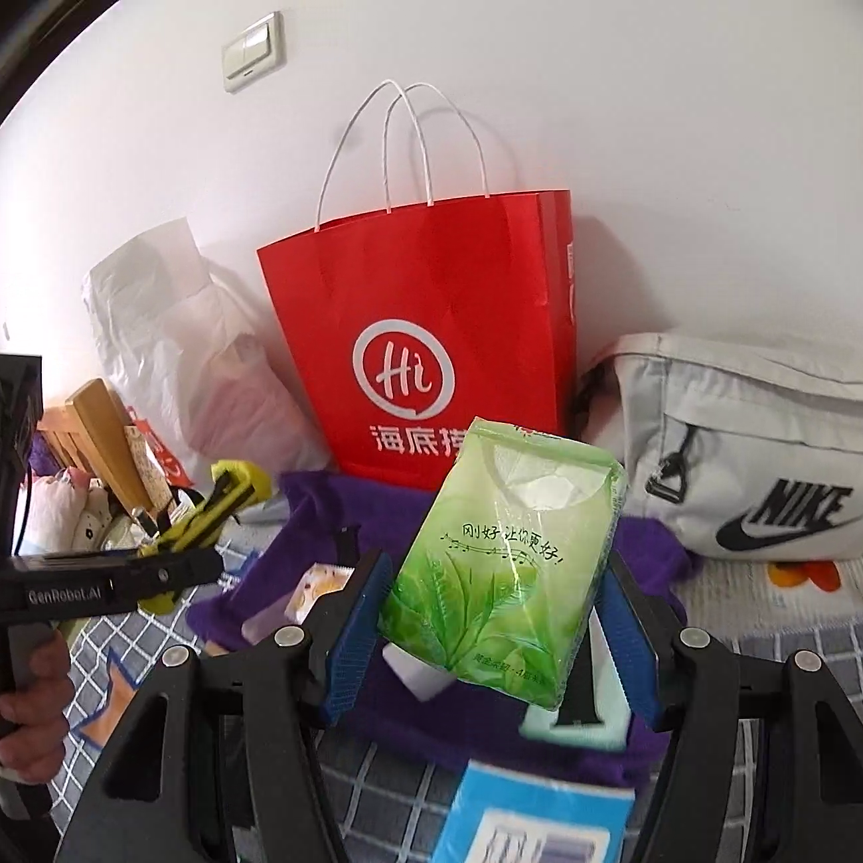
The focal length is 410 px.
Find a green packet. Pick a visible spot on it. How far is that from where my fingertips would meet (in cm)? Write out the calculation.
Where the fingertips would meet: at (496, 564), depth ≈ 12.9 cm
Green packet: at (489, 601), depth ≈ 9.7 cm
Ahead = object depth − fingertip depth = 9.7 − 12.9 = -3.2 cm
Right of the fingertips ≈ -0.2 cm
Down from the fingertips ≈ 0.1 cm
Distance = √(ahead² + right² + down²) = √((-3.2)² + (-0.2)² + 0.1²) = 3.2 cm
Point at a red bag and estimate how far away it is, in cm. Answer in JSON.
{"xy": [423, 318], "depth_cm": 26.8}
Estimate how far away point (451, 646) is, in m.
0.10
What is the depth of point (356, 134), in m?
0.29
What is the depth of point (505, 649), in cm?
9.2
